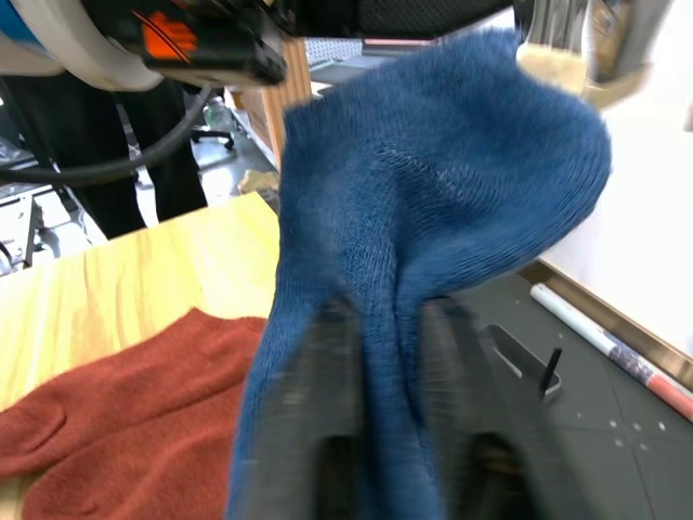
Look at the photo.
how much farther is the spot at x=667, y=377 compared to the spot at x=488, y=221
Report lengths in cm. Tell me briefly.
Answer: Relative to the spot at x=488, y=221, the spot at x=667, y=377 is further back by 82.0 cm.
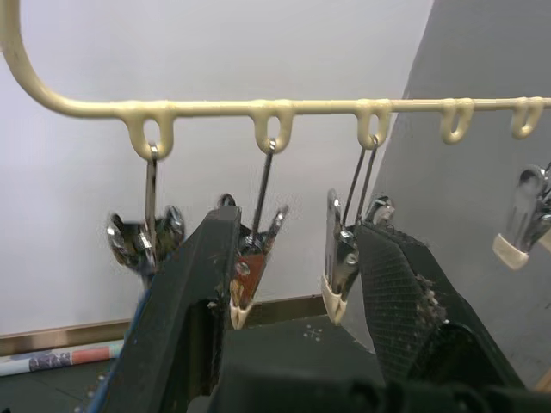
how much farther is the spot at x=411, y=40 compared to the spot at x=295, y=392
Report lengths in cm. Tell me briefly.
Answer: Relative to the spot at x=295, y=392, the spot at x=411, y=40 is further back by 82.7 cm.
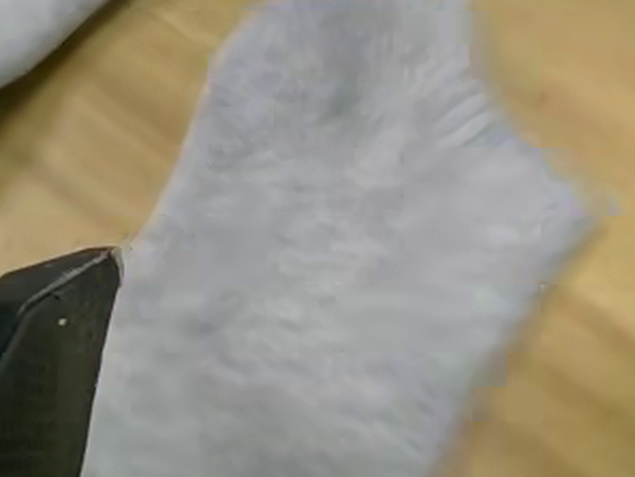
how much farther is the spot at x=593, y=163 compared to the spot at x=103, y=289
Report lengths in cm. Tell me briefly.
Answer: Relative to the spot at x=103, y=289, the spot at x=593, y=163 is further back by 8.1 cm.
